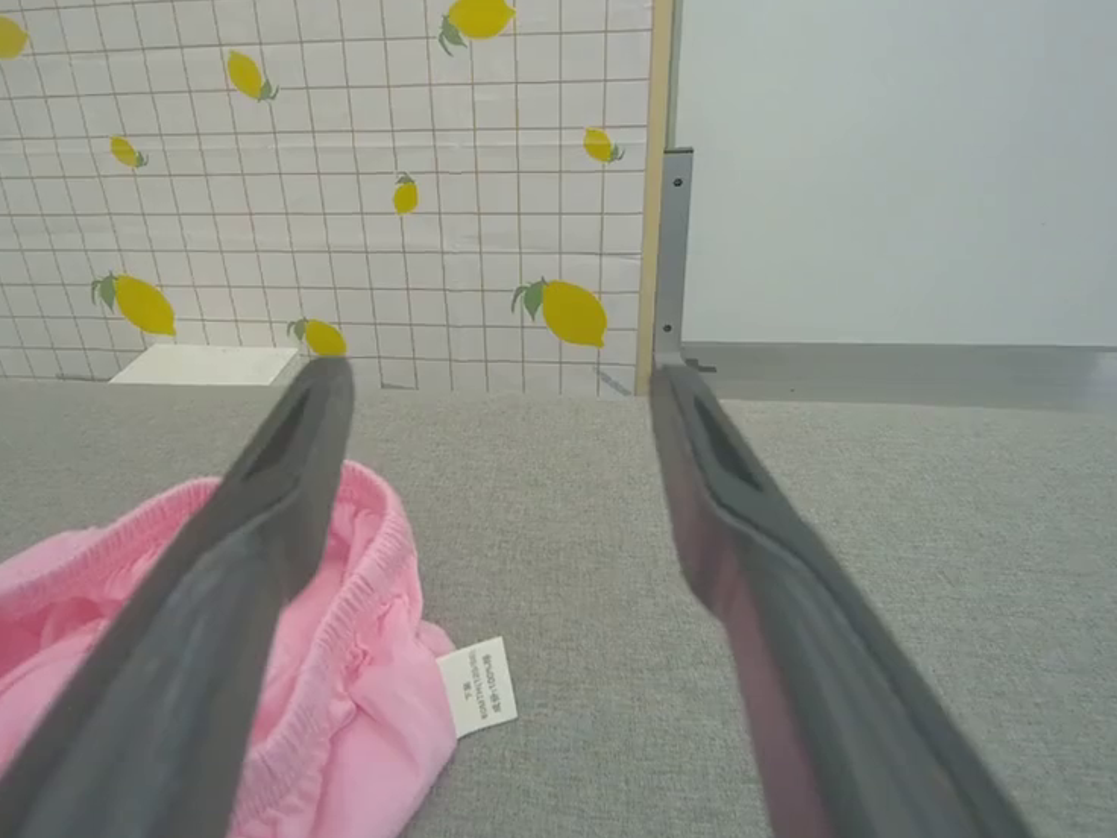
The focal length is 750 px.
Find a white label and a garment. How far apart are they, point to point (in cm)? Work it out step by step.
White label: pixel (477, 677), depth: about 25.2 cm
Garment: pixel (348, 750), depth: about 21.2 cm
Difference across the image: about 3.7 cm
Depth difference = 25.2 - 21.2 = 4.0 cm
Total distance = sqrt(difference across the image^2 + depth difference^2) = sqrt(3.7^2 + 4.0^2) = 5.4 cm
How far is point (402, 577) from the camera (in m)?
0.268
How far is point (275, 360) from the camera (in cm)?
97.9
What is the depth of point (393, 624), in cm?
25.0
